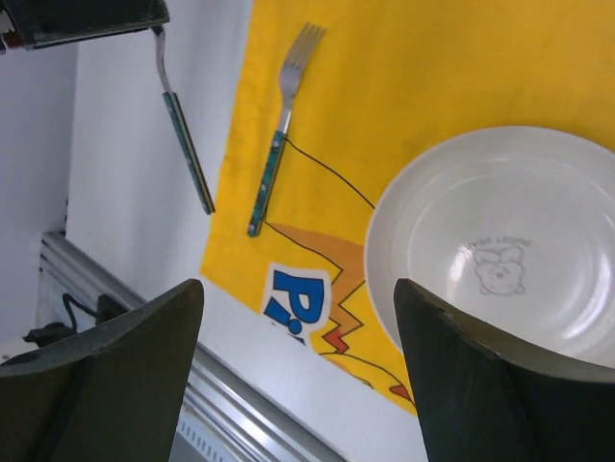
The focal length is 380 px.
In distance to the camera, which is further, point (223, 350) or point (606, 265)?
point (223, 350)

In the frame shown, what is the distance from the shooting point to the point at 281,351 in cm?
41.4

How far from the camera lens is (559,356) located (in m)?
0.077

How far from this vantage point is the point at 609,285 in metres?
0.243

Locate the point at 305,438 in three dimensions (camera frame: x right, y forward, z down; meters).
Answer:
(-0.003, 0.414, 0.229)

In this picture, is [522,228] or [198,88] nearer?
[522,228]

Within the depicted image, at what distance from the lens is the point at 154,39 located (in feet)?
1.508

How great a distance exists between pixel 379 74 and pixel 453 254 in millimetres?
159

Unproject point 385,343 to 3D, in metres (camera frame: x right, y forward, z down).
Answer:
(0.071, 0.344, 0.102)

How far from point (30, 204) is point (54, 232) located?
0.215 ft

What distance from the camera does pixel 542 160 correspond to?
25.0 centimetres

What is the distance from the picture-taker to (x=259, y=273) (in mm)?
415

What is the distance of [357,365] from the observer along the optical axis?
1.187 ft

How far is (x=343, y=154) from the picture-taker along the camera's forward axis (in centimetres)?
34.1

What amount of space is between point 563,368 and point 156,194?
501mm

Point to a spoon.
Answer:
(187, 143)

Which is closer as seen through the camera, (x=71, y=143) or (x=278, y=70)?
(x=278, y=70)

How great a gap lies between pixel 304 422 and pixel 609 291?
312mm
